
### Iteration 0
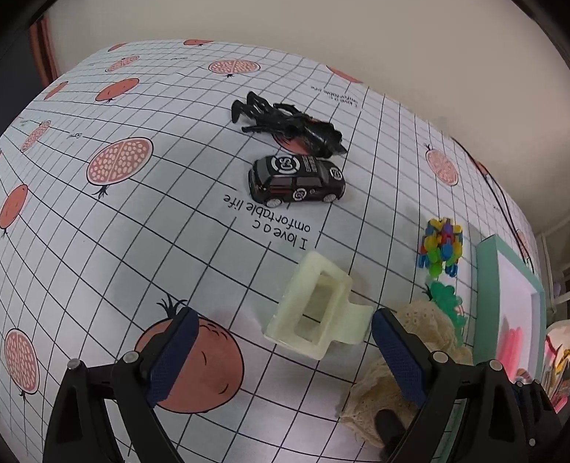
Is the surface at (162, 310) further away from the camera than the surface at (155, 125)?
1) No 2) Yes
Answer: 1)
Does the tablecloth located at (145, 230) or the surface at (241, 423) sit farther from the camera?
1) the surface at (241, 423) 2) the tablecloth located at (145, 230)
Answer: 2)
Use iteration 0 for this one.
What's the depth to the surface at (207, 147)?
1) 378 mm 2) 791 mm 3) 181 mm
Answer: 3)
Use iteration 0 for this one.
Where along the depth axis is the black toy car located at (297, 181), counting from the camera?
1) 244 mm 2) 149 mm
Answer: 2)

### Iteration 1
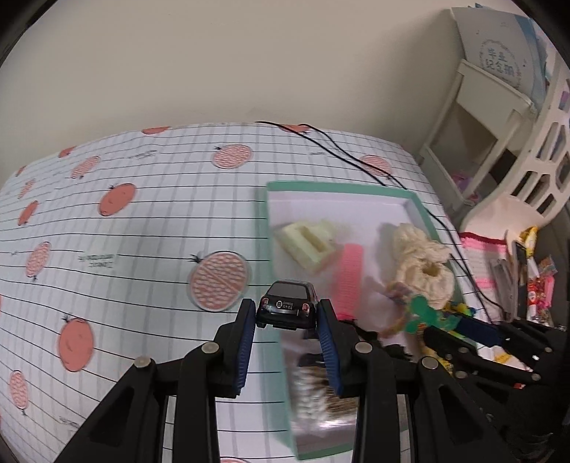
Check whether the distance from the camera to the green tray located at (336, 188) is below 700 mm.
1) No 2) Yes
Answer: 2)
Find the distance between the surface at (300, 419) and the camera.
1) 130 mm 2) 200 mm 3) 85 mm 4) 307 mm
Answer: 1)
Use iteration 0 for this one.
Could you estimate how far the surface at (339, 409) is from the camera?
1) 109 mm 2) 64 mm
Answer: 1)
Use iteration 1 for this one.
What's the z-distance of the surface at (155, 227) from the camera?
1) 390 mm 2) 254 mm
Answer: 2)

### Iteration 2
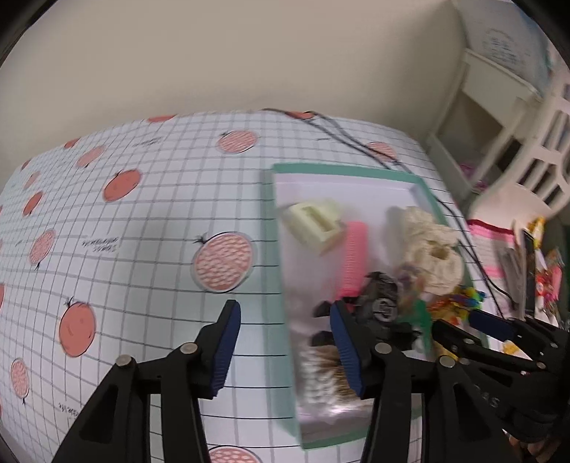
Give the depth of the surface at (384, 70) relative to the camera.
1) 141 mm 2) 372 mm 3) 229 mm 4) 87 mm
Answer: 2)
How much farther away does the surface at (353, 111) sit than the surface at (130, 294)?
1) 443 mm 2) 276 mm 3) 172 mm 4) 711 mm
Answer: 2)
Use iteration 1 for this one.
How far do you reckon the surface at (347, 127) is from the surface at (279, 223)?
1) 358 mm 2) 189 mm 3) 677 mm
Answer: 1)

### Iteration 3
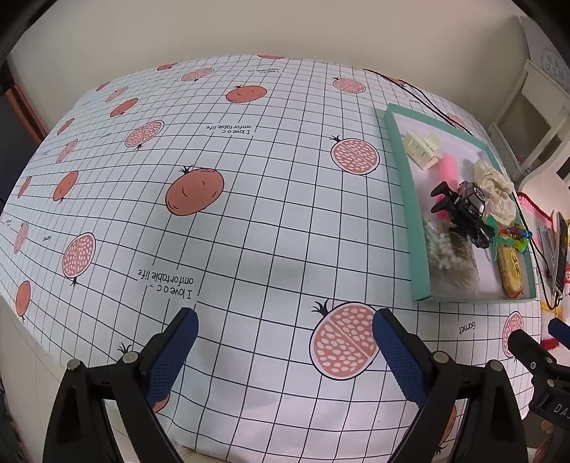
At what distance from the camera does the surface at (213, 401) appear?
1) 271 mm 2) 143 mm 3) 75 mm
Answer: 2)
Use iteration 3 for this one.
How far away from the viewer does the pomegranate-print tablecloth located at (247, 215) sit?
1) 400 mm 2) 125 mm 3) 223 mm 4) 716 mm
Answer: 3)
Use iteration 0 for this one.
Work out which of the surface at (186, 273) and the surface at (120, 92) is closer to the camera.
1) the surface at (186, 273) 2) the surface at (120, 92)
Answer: 1)
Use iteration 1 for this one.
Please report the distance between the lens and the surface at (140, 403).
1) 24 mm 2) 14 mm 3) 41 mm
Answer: 3)
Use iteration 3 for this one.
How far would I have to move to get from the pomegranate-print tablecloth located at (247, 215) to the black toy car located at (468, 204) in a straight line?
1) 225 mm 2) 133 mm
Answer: 1)
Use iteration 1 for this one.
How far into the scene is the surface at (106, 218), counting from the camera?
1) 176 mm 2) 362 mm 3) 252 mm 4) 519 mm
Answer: 3)
